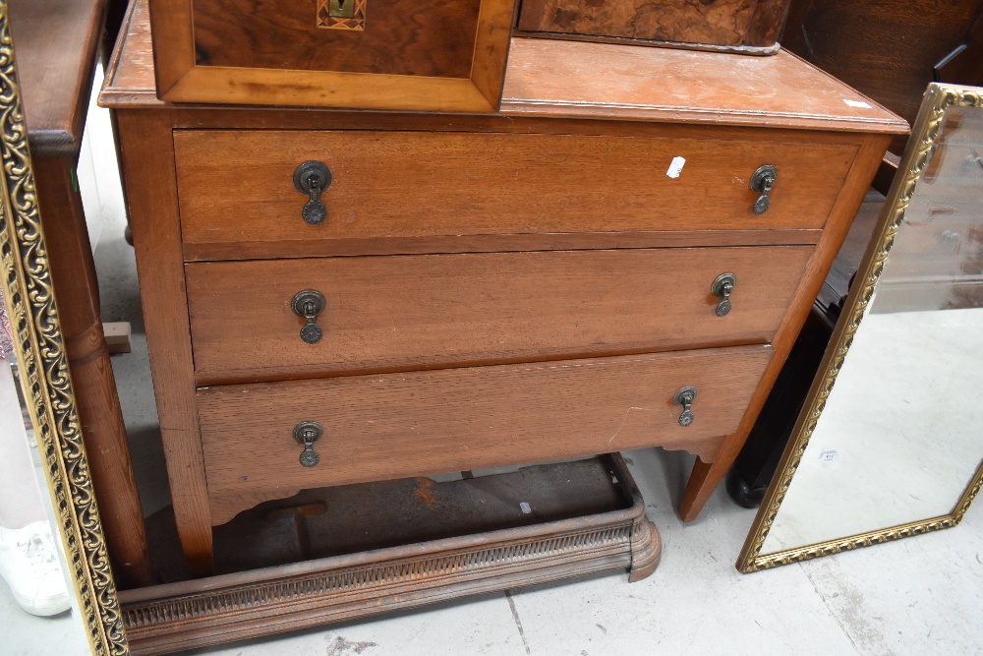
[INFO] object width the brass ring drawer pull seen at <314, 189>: 0.04 m
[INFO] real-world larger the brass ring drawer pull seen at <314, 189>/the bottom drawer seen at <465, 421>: the bottom drawer
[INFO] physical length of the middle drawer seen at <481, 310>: 0.81 m
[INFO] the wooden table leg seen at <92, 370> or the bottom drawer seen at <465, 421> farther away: the bottom drawer
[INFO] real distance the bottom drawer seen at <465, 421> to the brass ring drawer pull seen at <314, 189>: 0.47 m
